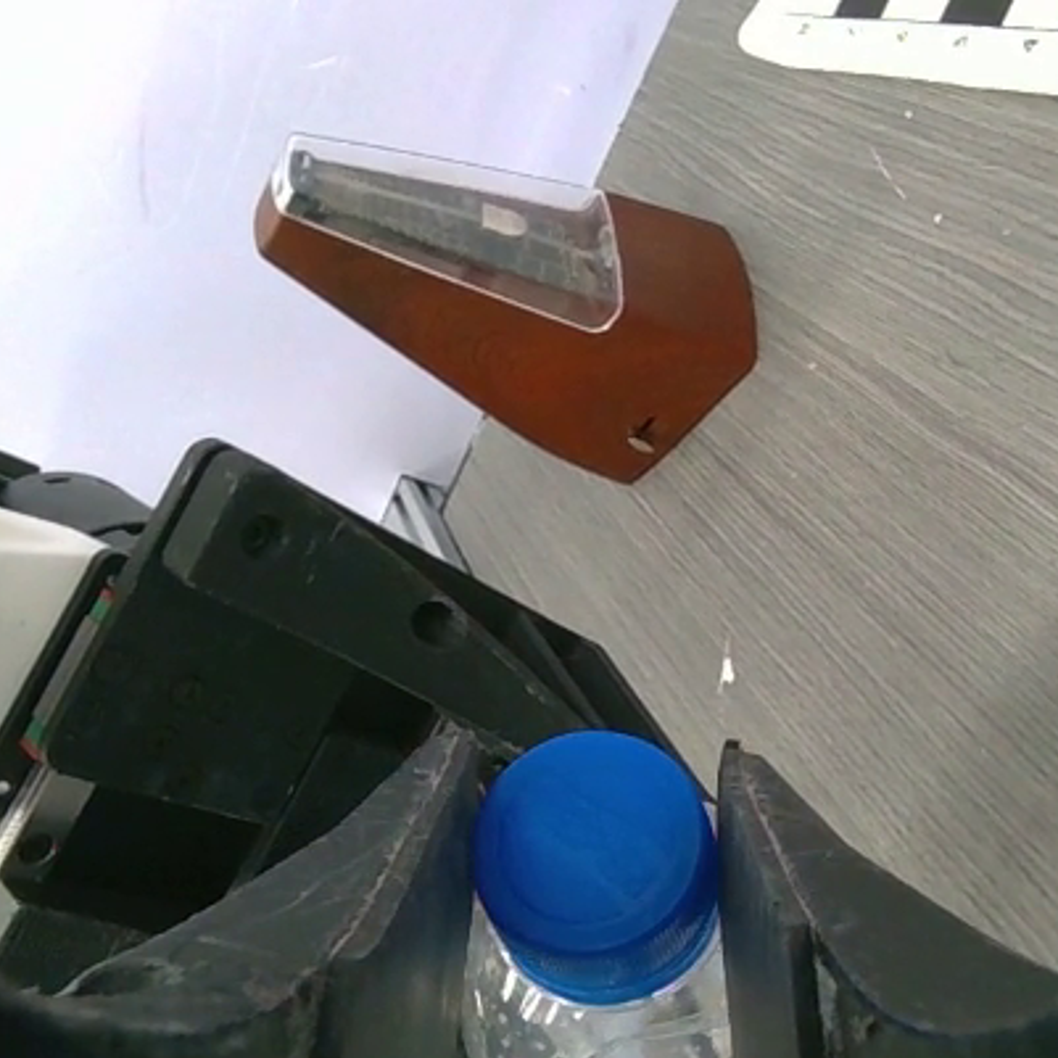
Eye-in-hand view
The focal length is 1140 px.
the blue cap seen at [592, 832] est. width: 26 mm
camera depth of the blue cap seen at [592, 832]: 128 mm
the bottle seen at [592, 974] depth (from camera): 125 mm
